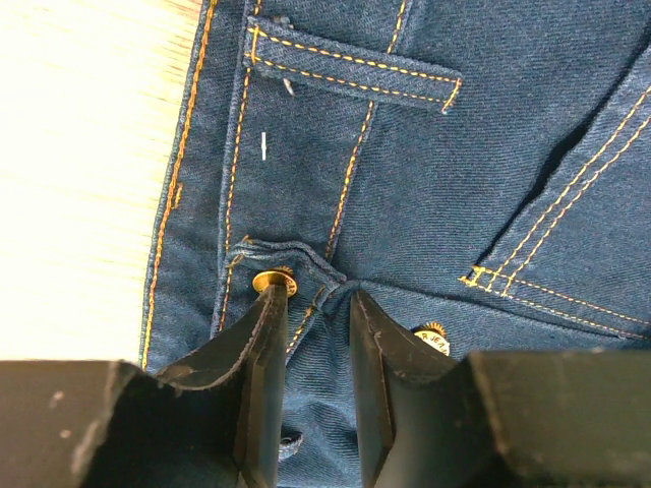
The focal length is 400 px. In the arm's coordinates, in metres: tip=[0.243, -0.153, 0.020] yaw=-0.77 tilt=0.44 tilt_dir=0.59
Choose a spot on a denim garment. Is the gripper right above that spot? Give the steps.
Denim garment: at (453, 170)
Going straight down, the gripper lands at: (317, 295)
Offset right in the picture ~ 0.042 m
Offset up in the picture ~ 0.049 m
Picture right, in the arm's axes = (cos(yaw), sin(yaw)) = (cos(-0.77), sin(-0.77)) = (0.718, -0.696)
Picture up, in the arm's axes = (-sin(yaw), cos(yaw)) = (0.696, 0.718)
Move = offset right * picture right + offset up * picture up = 0.042 * (0.718, -0.696) + 0.049 * (0.696, 0.718) = (0.064, 0.006) m
Goal = tip + move = (0.243, -0.153) + (0.064, 0.006) = (0.307, -0.147) m
Length of the move = sqrt(0.064**2 + 0.006**2) = 0.064 m
Lined up (within 0.02 m)? 0.064 >= 0.02, so no
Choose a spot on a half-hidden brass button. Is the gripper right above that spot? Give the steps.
Half-hidden brass button: at (277, 277)
Going straight down, the gripper lands at: (317, 295)
Offset right in the picture ~ -0.015 m
Offset up in the picture ~ 0.012 m
Picture right, in the arm's axes = (cos(yaw), sin(yaw)) = (cos(-0.77), sin(-0.77)) = (0.718, -0.696)
Picture up, in the arm's axes = (-sin(yaw), cos(yaw)) = (0.696, 0.718)
Move = offset right * picture right + offset up * picture up = -0.015 * (0.718, -0.696) + 0.012 * (0.696, 0.718) = (-0.002, 0.019) m
Goal = tip + move = (0.243, -0.153) + (-0.002, 0.019) = (0.241, -0.134) m
Length of the move = sqrt((-0.002)**2 + 0.019**2) = 0.019 m
Lined up (within 0.02 m)? 0.019 < 0.02, so yes
